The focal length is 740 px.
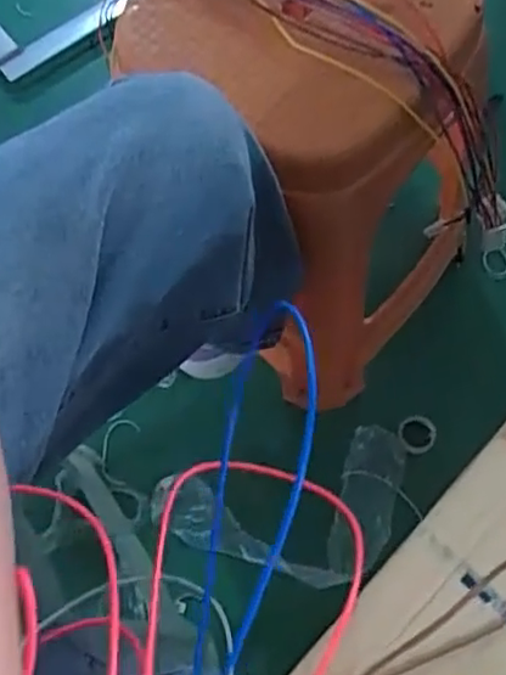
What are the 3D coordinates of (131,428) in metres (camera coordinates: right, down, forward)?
(-0.151, 0.113, 0.931)

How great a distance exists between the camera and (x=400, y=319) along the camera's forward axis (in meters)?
0.882

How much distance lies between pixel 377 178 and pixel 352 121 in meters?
0.064

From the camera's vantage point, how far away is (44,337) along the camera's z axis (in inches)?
15.29

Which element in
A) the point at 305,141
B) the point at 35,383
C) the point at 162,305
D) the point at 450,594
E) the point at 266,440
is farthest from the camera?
the point at 266,440

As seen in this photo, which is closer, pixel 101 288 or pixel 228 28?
pixel 101 288

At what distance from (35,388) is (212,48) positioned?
36.9 cm

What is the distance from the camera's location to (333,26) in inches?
24.48

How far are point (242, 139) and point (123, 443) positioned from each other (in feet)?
1.898

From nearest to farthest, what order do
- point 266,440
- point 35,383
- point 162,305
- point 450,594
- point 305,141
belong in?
1. point 450,594
2. point 35,383
3. point 162,305
4. point 305,141
5. point 266,440

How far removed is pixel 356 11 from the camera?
0.617 meters

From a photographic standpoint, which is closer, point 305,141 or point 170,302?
point 170,302

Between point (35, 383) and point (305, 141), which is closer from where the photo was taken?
point (35, 383)

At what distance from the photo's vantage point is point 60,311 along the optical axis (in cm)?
38.8

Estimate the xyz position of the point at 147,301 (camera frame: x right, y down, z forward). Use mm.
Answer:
(-61, -21, 429)

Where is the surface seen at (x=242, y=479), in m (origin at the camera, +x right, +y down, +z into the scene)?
(-0.013, 0.172, 0.914)

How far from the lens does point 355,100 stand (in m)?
0.589

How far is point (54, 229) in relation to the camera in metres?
0.387

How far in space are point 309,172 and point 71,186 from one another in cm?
26.0

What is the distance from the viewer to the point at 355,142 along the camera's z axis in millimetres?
581

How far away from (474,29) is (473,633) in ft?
1.833

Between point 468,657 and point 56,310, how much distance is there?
0.258 meters

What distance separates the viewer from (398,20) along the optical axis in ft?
2.092
